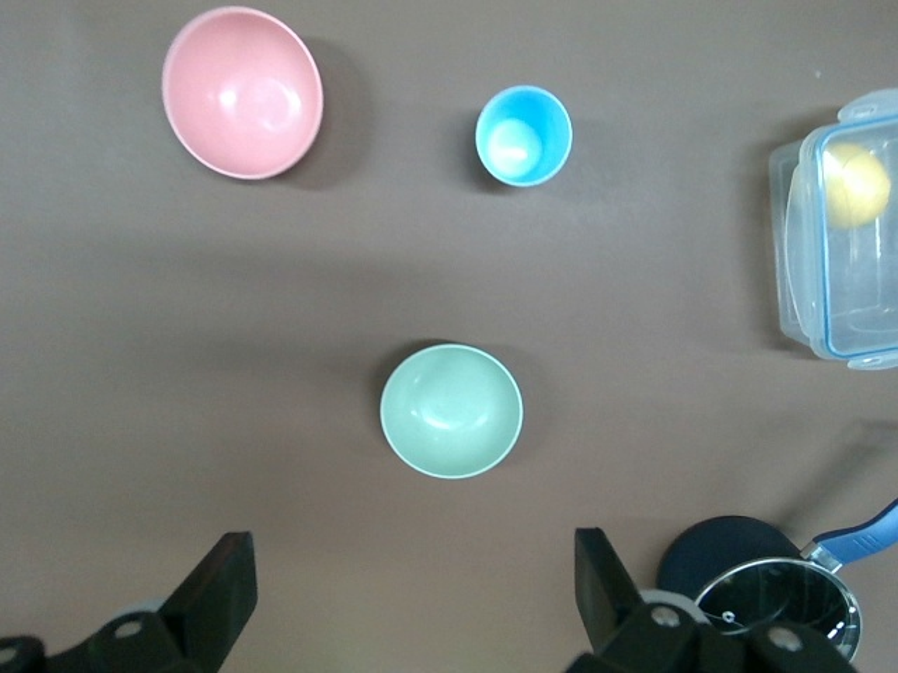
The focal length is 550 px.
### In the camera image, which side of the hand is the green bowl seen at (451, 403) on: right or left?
right

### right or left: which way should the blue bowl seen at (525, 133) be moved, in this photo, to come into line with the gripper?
left

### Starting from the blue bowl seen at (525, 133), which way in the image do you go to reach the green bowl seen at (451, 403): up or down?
down

